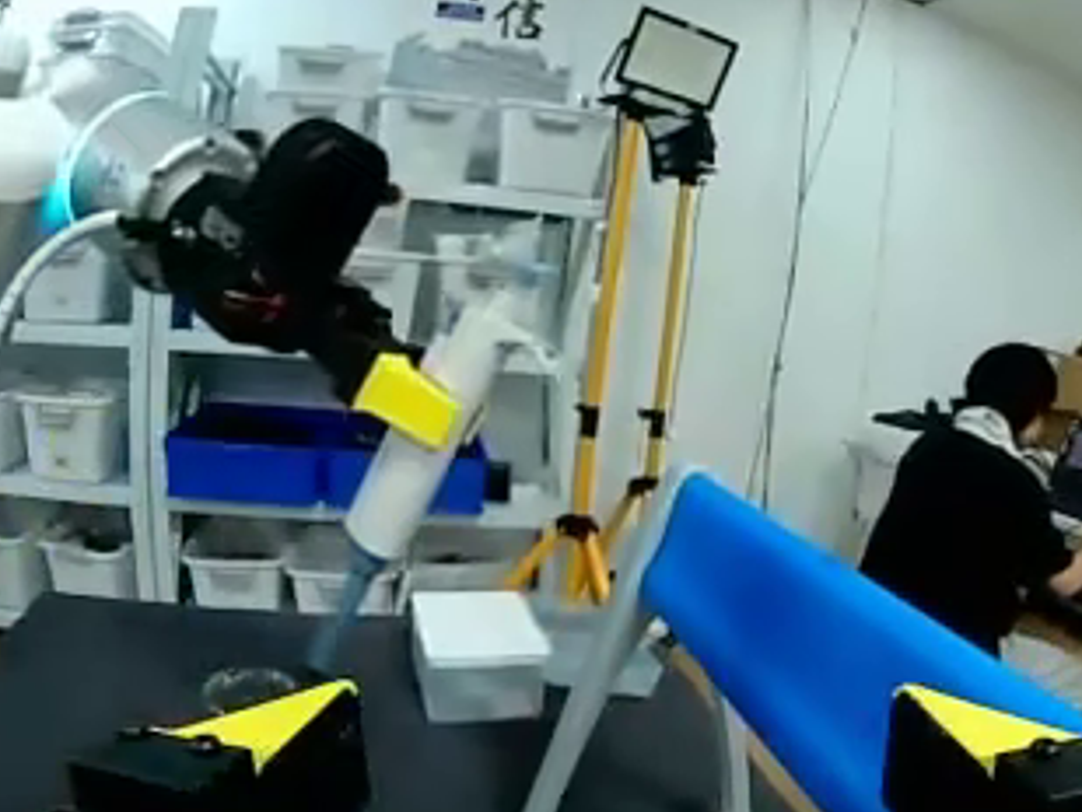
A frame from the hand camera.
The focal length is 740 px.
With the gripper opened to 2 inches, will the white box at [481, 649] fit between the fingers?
no
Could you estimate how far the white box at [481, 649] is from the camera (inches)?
around 22.8 inches
